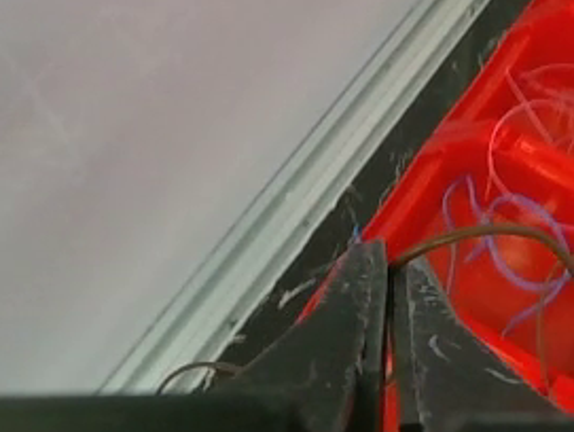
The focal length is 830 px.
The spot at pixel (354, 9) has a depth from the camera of 59 cm.
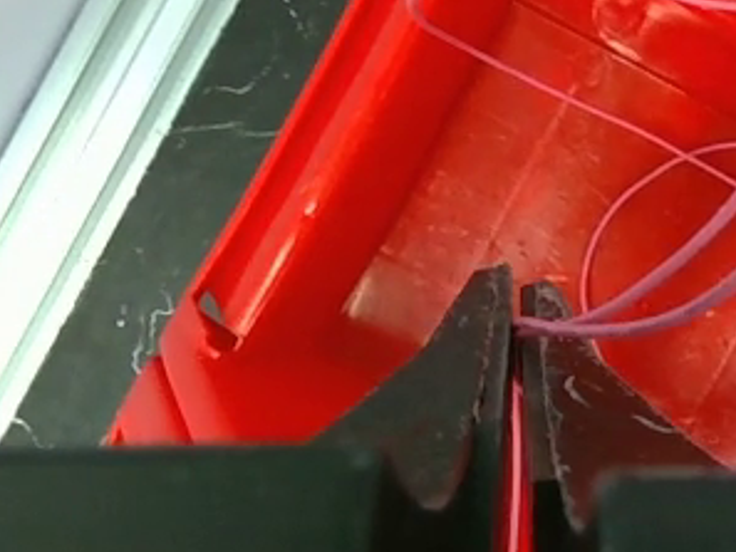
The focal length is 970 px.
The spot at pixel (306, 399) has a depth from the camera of 22 cm.
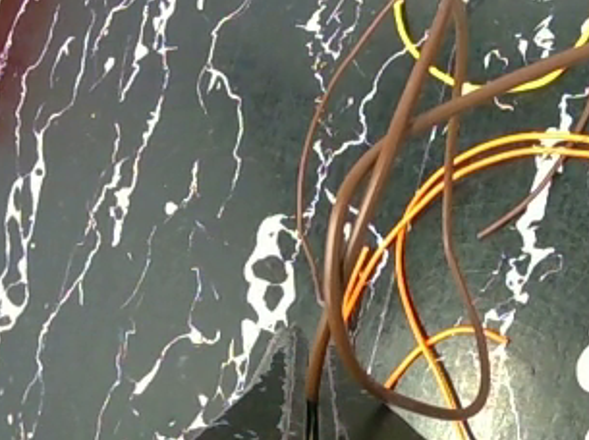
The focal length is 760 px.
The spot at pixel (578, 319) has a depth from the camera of 22 cm.
